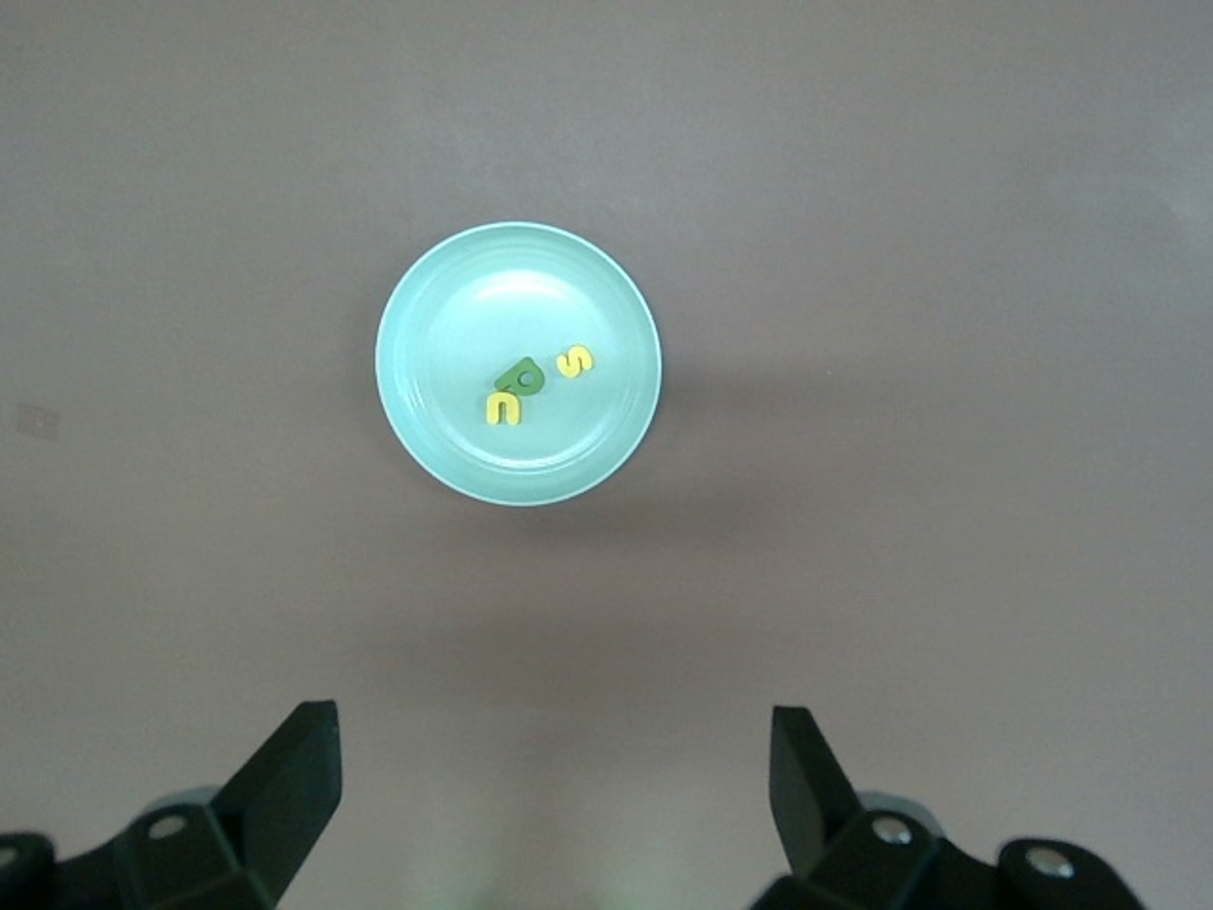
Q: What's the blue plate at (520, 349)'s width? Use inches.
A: 7.8 in
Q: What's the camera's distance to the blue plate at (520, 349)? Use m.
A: 0.529 m
